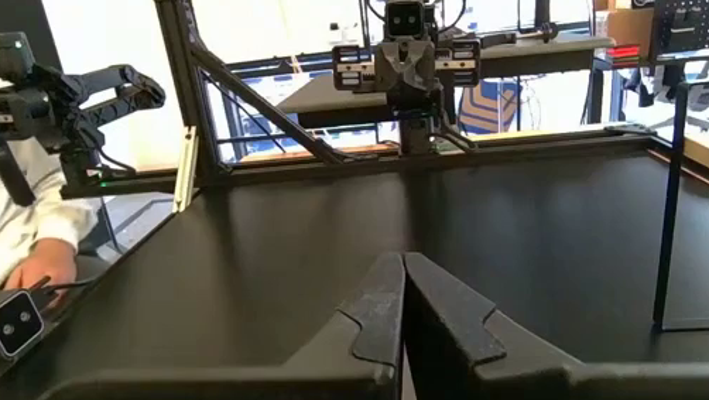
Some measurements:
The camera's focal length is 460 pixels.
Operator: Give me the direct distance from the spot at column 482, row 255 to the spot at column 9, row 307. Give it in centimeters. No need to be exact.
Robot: 44 centimeters
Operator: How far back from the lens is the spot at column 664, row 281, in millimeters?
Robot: 331 millimeters
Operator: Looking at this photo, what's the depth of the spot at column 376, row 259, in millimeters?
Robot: 477 millimeters
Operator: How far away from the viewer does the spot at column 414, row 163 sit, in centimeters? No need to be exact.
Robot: 74 centimeters
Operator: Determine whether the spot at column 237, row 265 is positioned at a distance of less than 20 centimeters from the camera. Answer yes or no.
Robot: No
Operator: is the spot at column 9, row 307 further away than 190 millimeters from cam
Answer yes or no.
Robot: Yes
